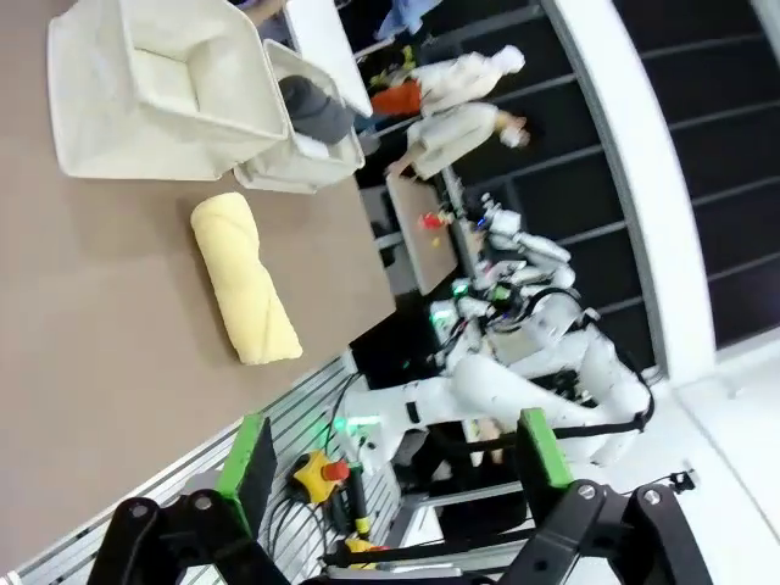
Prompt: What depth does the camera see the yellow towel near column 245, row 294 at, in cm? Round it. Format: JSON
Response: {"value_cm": 51}

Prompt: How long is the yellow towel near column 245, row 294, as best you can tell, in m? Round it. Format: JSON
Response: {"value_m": 0.21}

